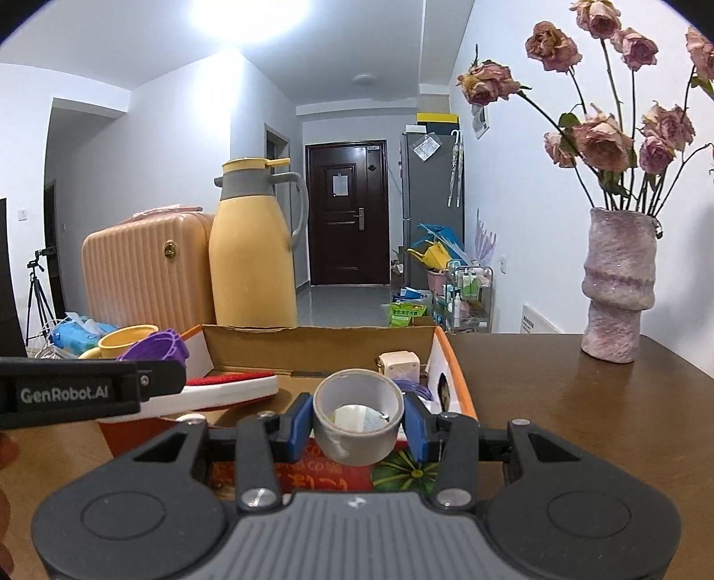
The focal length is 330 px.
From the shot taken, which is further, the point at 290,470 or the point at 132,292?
the point at 132,292

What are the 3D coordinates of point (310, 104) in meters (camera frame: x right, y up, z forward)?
(-0.661, 3.035, 3.871)

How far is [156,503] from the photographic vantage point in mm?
47

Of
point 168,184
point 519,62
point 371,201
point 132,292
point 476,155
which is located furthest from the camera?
point 371,201

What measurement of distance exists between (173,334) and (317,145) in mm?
4838

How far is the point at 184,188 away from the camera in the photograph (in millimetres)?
2507

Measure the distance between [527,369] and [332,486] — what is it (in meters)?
0.341

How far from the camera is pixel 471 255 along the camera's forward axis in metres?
2.487

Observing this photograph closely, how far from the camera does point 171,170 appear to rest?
2467 mm

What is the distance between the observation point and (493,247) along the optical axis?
1.885m

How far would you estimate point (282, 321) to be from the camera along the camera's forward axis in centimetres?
51.8

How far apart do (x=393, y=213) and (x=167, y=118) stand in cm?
314.0

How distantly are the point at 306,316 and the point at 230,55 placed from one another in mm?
2795

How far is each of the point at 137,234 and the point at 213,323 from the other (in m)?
0.210

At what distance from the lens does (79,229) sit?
272.9cm

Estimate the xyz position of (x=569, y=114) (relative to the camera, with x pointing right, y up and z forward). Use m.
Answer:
(0.273, 0.268, 0.301)

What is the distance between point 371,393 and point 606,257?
45.6cm

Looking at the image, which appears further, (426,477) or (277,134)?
(277,134)

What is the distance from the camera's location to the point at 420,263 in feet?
9.661

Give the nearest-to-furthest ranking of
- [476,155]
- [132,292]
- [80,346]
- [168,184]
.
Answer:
1. [80,346]
2. [132,292]
3. [476,155]
4. [168,184]

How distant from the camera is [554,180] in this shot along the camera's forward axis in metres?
1.002

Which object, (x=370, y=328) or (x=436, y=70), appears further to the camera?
(x=436, y=70)

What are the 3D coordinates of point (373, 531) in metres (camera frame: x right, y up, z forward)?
(0.002, -0.035, 0.047)
